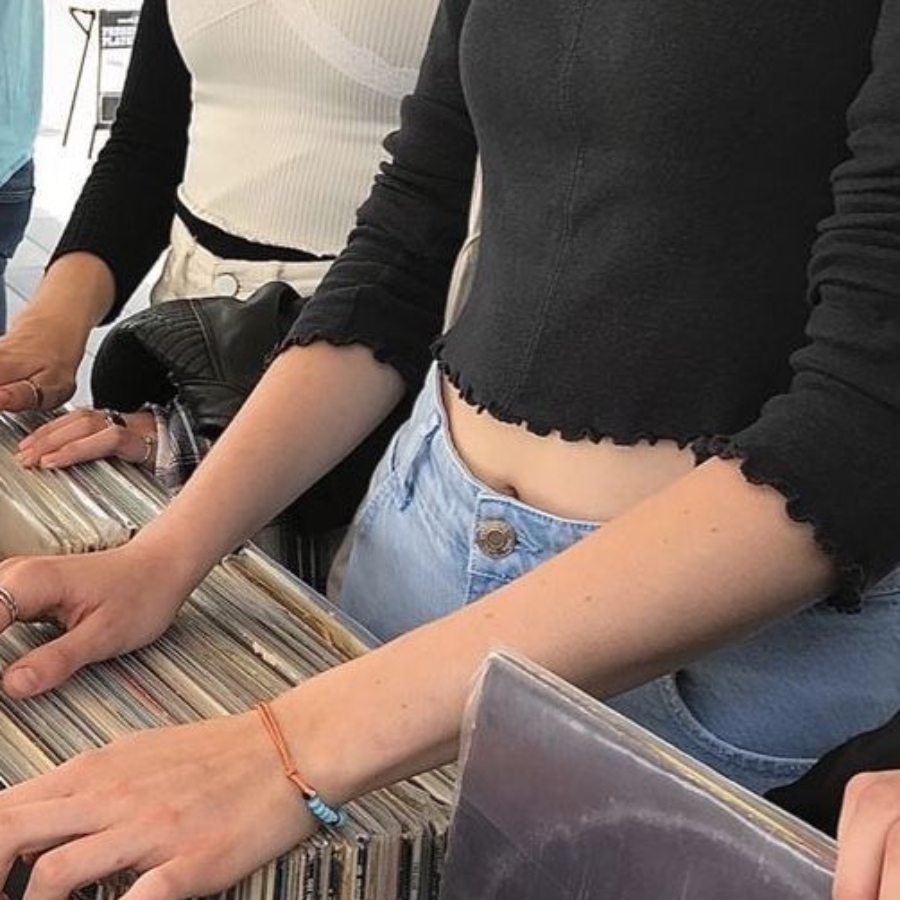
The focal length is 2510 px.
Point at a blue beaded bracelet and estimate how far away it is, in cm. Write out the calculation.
Pixel: (294, 775)
Opposite edges: (257, 707), (336, 829)
Apparent size = sqrt((336 - 257)^2 + (829 - 707)^2) = 145 px
Real size ≈ 6.0 cm
Distance = focal length * real size / apparent size = 2510 * 6.0 / 145 = 103.9 cm
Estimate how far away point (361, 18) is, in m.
1.466
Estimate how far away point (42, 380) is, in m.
1.512
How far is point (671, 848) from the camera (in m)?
0.850
